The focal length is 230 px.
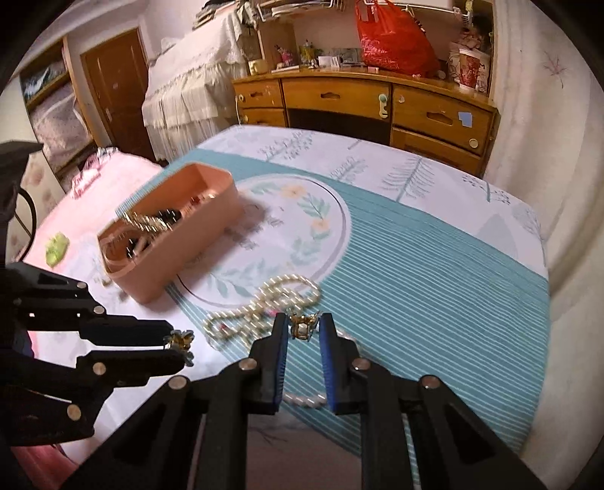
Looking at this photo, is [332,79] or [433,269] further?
[332,79]

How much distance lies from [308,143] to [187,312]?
12.70 inches

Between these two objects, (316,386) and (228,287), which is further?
(228,287)

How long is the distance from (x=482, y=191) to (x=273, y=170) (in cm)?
30.5

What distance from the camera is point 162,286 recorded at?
204 millimetres

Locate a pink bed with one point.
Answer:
(76, 204)

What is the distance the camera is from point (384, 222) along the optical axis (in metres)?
0.224

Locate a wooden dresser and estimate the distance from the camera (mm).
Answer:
[362, 102], 664 mm

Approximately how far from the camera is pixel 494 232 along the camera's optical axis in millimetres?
196

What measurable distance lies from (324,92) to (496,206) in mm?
783

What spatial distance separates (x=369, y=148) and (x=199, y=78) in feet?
4.224

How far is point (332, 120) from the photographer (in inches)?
31.83

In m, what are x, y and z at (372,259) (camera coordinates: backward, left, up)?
(-0.199, -0.062, 0.000)

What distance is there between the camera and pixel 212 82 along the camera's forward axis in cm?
92.3

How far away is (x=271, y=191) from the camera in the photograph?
28.1 cm

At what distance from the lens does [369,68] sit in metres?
0.671

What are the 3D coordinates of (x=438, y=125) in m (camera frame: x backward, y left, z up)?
(-0.553, -0.435, 0.429)

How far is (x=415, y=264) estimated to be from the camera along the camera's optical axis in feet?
0.621

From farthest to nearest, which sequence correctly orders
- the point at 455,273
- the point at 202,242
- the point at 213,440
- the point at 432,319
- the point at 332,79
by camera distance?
the point at 332,79 → the point at 202,242 → the point at 455,273 → the point at 432,319 → the point at 213,440
